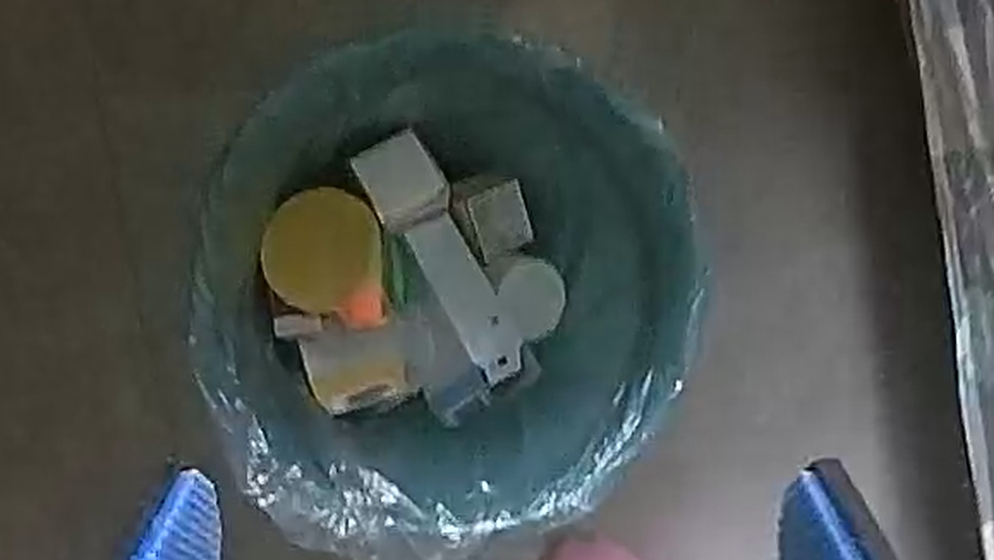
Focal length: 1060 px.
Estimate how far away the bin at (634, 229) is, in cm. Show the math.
Real size ~ 24.9 cm
Edges: (187, 342), (698, 245)
Size in the image = sqrt((698 - 187)**2 + (342 - 245)**2) = 520 px
Distance from the camera = focal length * real size / size in the image = 1060 * 24.9 / 520 = 50.8 cm
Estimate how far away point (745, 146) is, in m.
0.82
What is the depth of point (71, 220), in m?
0.72
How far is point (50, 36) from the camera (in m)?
0.72
